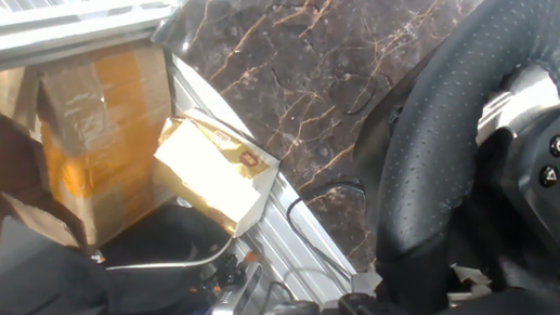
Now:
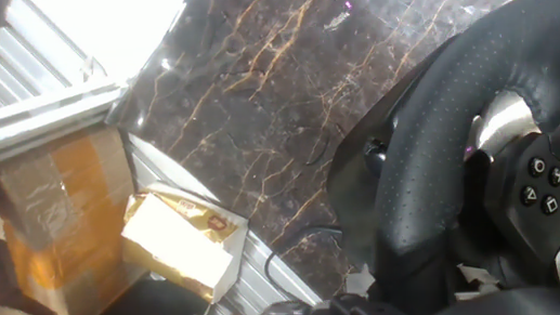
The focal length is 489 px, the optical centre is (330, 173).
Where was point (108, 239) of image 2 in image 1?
[141, 158]
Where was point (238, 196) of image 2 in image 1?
[273, 136]
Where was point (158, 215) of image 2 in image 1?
[193, 142]
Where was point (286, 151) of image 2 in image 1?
[329, 96]
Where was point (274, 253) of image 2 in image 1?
[300, 199]
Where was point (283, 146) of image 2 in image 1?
[326, 91]
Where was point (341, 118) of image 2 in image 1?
[392, 70]
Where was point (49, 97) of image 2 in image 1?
[97, 5]
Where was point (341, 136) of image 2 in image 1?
[388, 89]
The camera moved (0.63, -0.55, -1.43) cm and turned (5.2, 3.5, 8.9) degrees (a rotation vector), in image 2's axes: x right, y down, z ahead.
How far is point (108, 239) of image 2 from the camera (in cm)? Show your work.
In image 1: (141, 158)
Lens distortion: small
Without the rotation = (141, 158) rotated by (-5.2, -3.5, -8.9) degrees = (108, 235)
Shift in y = 235 - 239 = -4 px, too small to triangulate
Depth by eye ≈ 52.7 cm
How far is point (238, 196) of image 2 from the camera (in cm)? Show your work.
In image 1: (273, 136)
Lens distortion: small
Without the rotation = (273, 136) rotated by (-5.2, -3.5, -8.9) degrees = (241, 192)
Shift in y = 192 - 196 = -4 px, too small to triangulate
Depth by eye ≈ 52.5 cm
